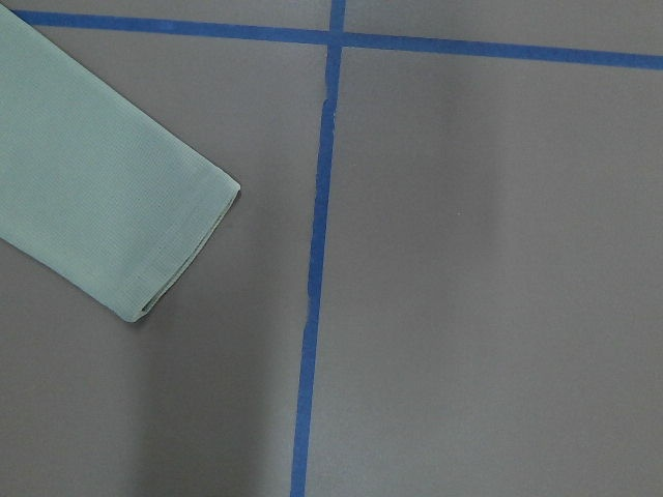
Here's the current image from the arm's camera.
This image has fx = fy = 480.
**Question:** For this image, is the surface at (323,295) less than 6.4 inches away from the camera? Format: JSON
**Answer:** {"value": false}

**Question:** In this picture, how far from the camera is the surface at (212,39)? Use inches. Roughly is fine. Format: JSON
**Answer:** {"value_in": 13}

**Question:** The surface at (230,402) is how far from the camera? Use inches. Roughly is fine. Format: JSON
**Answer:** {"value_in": 13}

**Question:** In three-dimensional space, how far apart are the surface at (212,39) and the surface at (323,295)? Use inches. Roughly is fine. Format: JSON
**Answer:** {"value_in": 8}

